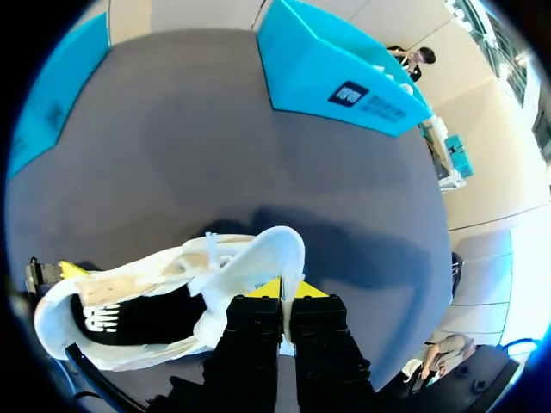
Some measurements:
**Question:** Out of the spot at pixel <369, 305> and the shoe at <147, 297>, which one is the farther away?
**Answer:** The spot at pixel <369, 305>

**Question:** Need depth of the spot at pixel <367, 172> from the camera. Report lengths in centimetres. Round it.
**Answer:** 31 cm

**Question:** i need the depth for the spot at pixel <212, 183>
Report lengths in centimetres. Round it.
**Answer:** 20 cm

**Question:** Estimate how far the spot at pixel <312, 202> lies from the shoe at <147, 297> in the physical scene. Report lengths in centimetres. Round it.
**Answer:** 23 cm

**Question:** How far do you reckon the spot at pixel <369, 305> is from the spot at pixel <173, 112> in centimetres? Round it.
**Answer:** 43 cm

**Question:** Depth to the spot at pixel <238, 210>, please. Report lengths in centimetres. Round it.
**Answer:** 20 cm

